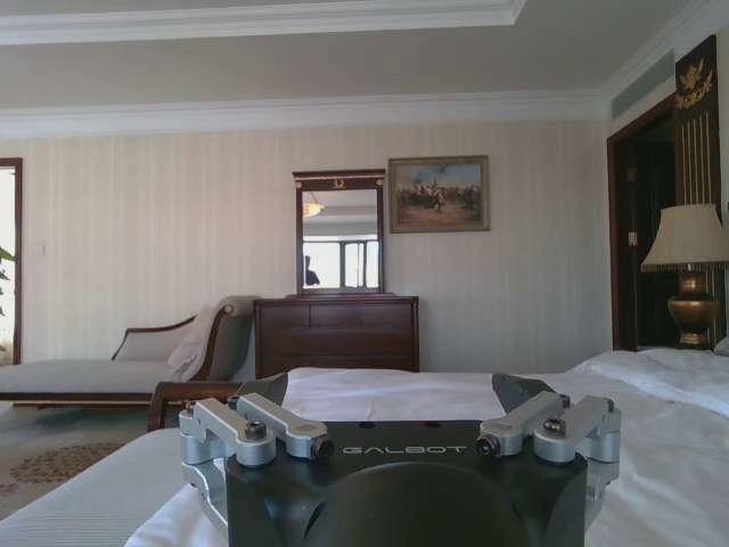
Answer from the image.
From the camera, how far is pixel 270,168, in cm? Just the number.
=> 362.9
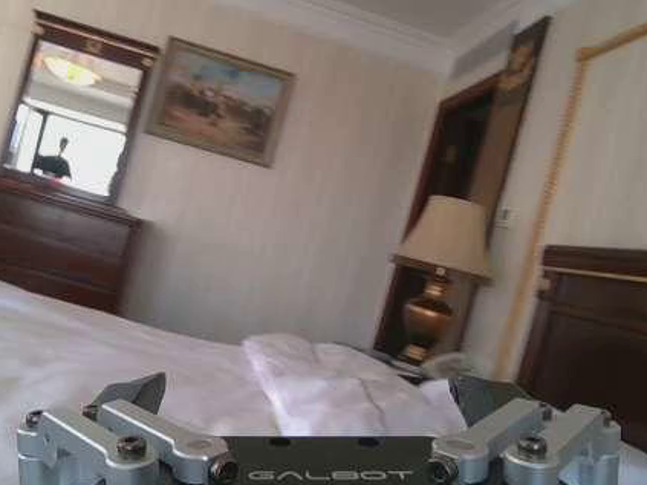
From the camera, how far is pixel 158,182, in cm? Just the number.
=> 355.8
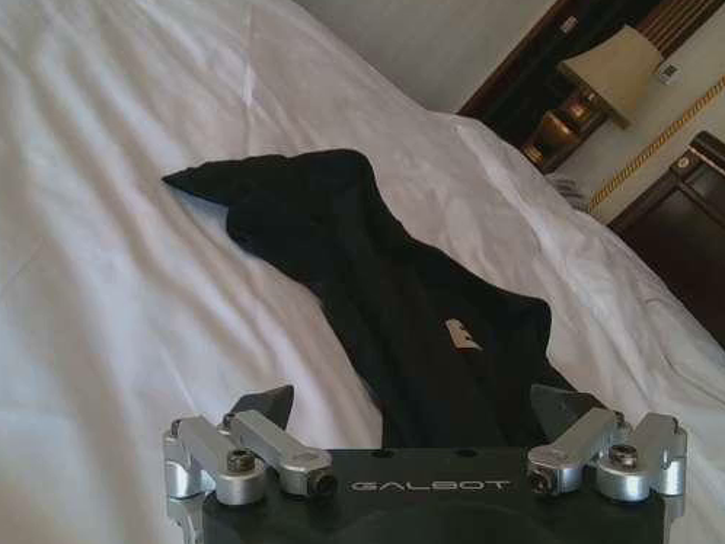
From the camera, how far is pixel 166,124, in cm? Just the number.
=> 54.2
